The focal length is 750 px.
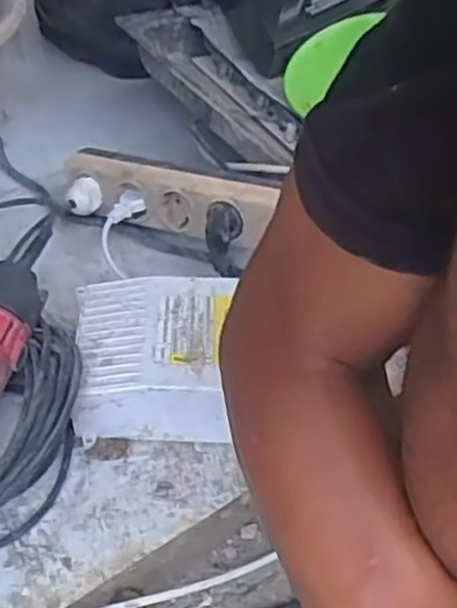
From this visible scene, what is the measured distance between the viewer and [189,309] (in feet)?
2.016

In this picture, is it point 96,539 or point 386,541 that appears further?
point 96,539

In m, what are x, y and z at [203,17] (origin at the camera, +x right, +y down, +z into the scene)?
(-0.030, -0.324, 0.900)

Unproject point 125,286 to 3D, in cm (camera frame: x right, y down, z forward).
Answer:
(-8.8, -1.4, 63.3)

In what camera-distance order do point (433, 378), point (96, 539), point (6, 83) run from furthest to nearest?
1. point (6, 83)
2. point (96, 539)
3. point (433, 378)

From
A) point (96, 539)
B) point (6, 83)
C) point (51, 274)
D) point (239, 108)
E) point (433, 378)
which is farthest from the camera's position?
point (6, 83)

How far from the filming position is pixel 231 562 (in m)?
0.573

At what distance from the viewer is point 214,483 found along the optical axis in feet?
1.891

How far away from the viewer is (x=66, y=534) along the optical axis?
531 millimetres

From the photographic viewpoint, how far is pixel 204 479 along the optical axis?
0.578m

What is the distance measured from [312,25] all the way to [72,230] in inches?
13.70

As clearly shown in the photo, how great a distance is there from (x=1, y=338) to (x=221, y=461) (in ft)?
0.650

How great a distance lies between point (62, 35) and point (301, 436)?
0.861 m

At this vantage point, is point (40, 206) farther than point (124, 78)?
No

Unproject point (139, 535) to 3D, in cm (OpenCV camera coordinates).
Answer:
(-6.6, 17.3, 53.8)

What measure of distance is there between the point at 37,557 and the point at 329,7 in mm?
654

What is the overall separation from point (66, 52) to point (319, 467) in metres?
0.895

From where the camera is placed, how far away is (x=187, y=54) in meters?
0.891

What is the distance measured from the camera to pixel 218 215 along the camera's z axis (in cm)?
70.5

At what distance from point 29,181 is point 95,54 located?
0.259 m

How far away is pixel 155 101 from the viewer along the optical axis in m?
1.001

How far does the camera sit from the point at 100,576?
1.680 feet
